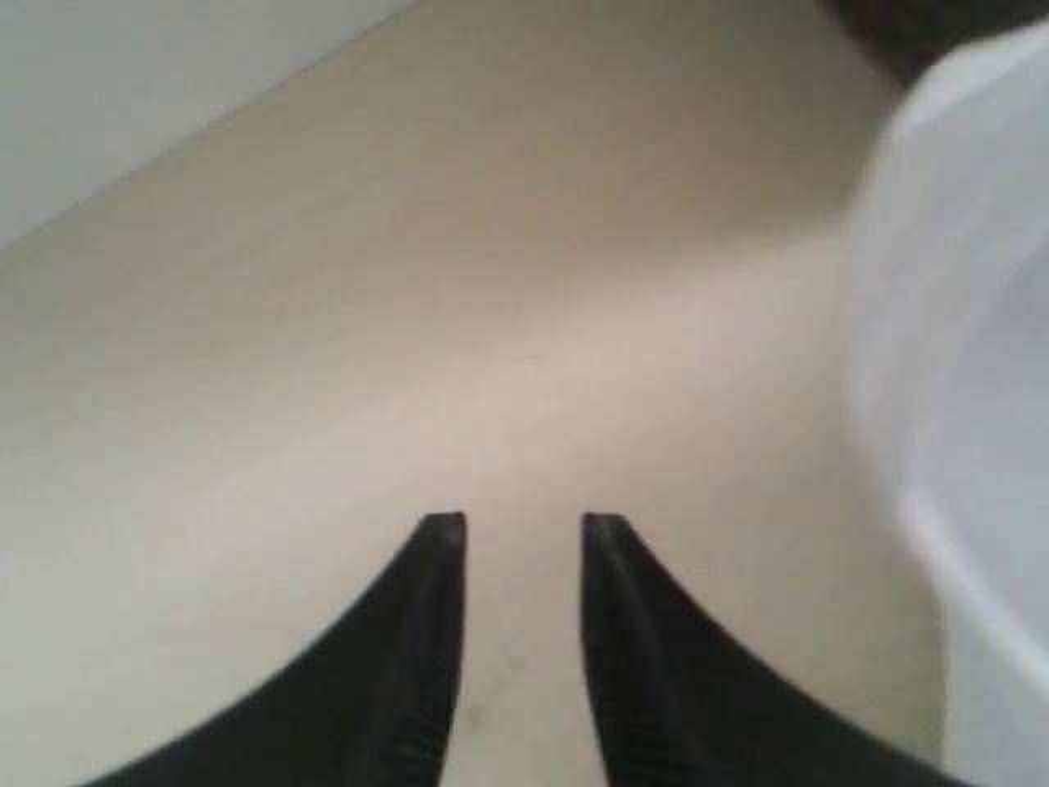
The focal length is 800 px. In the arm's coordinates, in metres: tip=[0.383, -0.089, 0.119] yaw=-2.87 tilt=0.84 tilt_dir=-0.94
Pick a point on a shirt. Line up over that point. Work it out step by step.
Shirt: at (984, 412)
Spot straight below the gripper: (700, 645)
Gap right in the image ≈ 0.087 m
Gap up in the image ≈ 0.061 m
Image right, in the arm's axes = (cos(yaw), sin(yaw)) = (cos(-2.87), sin(-2.87)) = (-0.963, -0.268)
Image up, in the arm's axes = (-sin(yaw), cos(yaw)) = (0.268, -0.963)
Move = gap right × image right + gap up × image up = 0.087 × (-0.963, -0.268) + 0.061 × (0.268, -0.963) = (-0.067, -0.082) m
New position = tip + move = (0.383, -0.089) + (-0.067, -0.082) = (0.316, -0.171) m
Distance to move = √((-0.067)² + (-0.082)²) = 0.106 m
Lined up before the move (within 0.02 m)? 0.106 ≥ 0.02, so no
